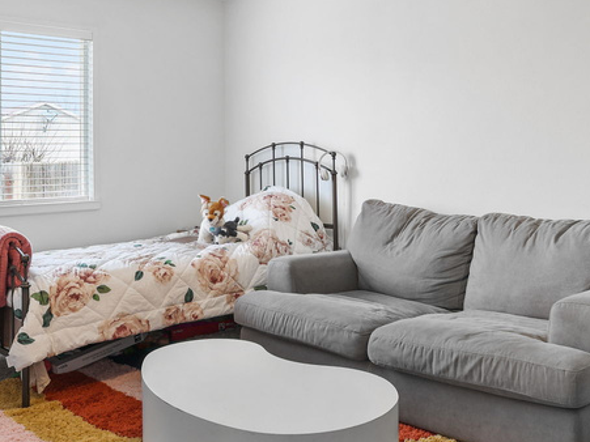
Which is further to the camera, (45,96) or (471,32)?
(45,96)

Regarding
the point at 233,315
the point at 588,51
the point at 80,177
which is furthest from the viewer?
the point at 80,177

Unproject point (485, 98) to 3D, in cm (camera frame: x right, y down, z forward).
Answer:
(107, -69, 375)

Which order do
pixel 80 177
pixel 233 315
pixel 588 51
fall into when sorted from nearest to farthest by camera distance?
1. pixel 588 51
2. pixel 233 315
3. pixel 80 177

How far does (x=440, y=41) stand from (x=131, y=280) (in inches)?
86.6

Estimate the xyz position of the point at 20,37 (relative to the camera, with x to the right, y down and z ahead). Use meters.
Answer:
(-1.78, -1.20, 4.41)

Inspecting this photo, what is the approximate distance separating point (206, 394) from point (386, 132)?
2450 millimetres

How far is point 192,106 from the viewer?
527 centimetres

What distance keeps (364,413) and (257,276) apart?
2048mm

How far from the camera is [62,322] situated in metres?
3.32

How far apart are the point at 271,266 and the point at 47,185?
5.85 feet

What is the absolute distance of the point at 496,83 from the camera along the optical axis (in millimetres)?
3701

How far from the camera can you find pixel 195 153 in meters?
5.31

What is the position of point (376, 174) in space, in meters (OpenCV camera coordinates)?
(0.52, -0.31, 4.40)

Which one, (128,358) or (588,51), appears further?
(128,358)

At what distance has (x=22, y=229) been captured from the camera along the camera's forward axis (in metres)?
4.49

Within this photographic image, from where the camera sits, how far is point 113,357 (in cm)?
402

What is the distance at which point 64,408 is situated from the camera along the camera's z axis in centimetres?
325

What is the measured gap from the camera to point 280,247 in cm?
421

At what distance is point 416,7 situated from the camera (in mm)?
4045

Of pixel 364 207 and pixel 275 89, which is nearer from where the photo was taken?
pixel 364 207

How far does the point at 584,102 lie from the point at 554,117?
17 centimetres

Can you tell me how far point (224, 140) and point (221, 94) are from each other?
0.37 meters
